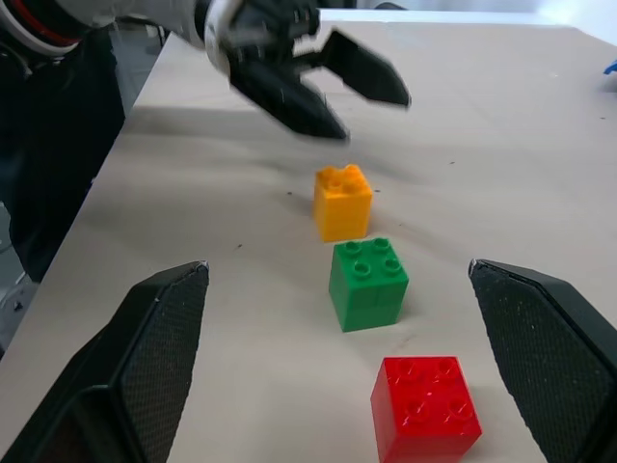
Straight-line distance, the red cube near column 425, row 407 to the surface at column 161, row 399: 7.7 cm.
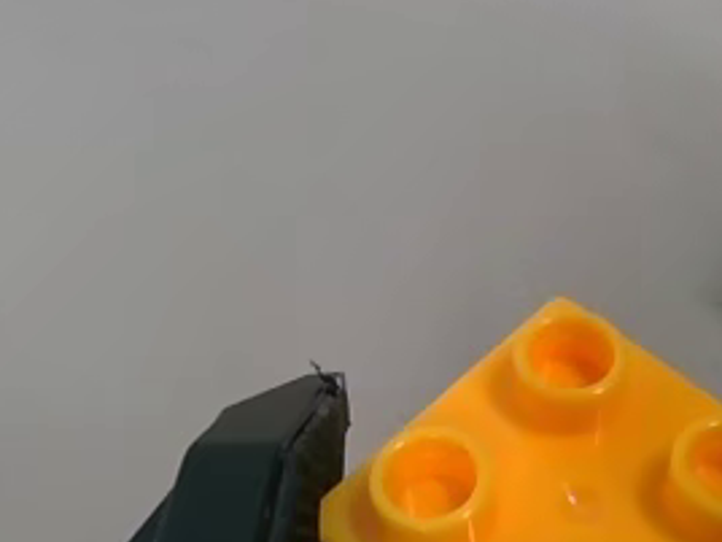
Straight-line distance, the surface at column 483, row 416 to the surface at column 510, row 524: 1.1 cm.
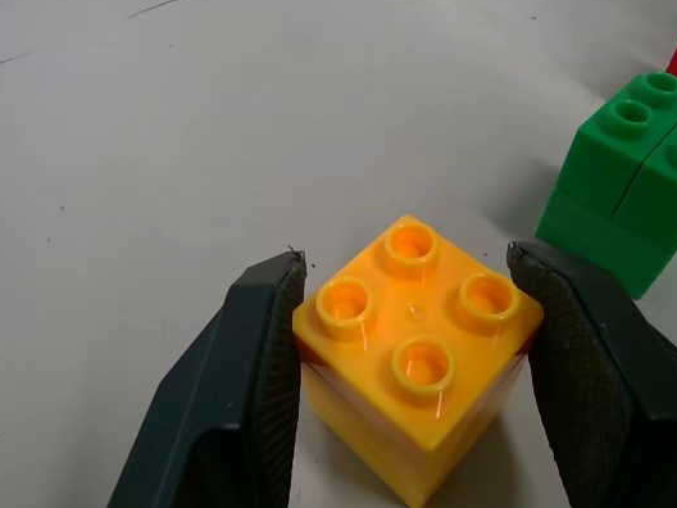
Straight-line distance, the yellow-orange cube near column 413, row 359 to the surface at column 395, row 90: 11.6 cm.
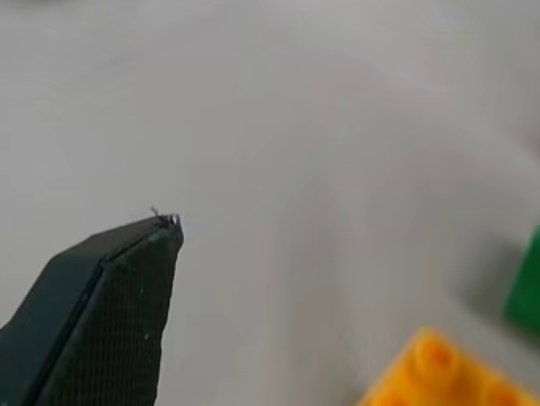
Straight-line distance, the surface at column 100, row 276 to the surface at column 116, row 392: 1.4 cm.
